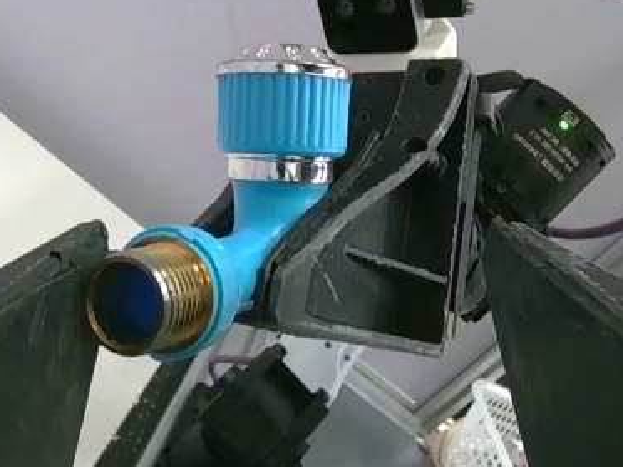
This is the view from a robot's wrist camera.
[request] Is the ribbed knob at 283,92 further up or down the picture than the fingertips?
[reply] up
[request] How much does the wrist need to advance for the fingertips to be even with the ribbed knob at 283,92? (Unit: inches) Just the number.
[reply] 1.7
